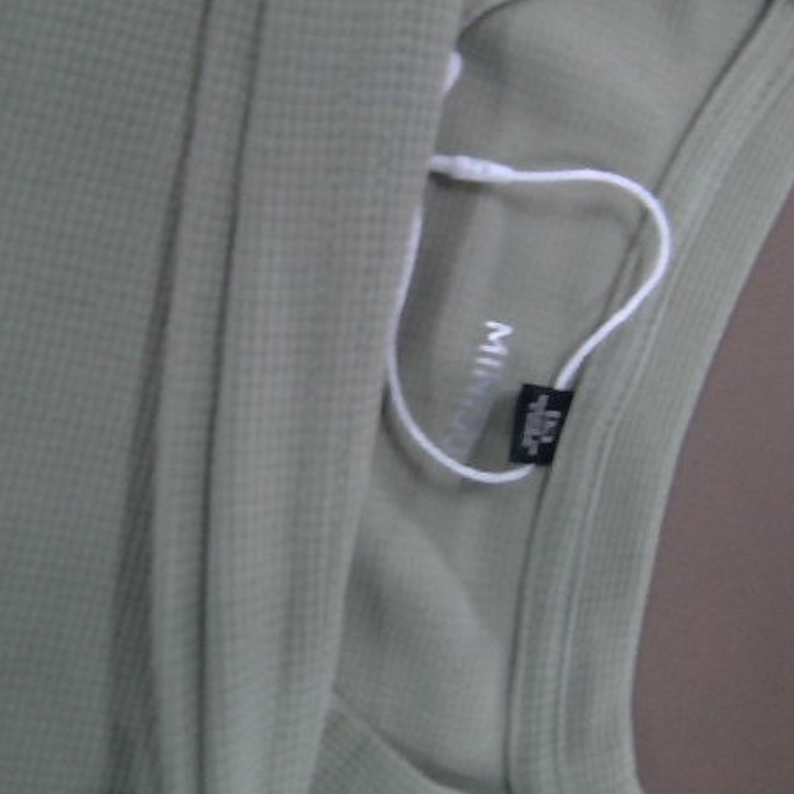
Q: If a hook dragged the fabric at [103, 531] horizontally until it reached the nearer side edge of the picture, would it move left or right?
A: left
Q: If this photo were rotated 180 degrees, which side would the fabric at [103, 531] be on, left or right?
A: right
